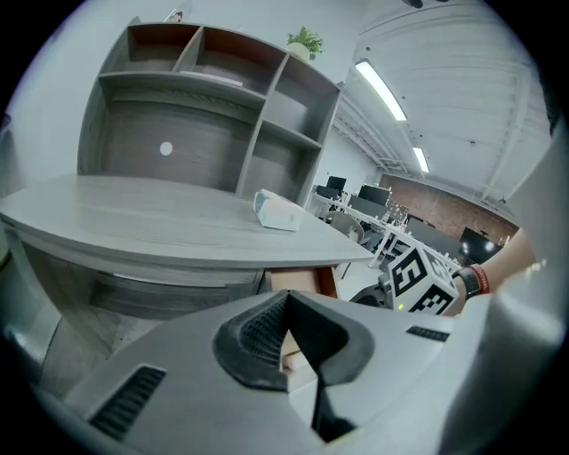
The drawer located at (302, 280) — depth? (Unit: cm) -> Somewhere near 33.1 cm.
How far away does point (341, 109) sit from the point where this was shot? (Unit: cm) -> About 220.5 cm.
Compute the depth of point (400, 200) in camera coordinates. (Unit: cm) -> I'd say 353.0 cm.
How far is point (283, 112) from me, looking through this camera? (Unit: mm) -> Its depth is about 443 mm.
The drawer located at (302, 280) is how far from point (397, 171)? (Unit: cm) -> It comes to 533.1 cm.
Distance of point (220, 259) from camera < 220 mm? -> yes
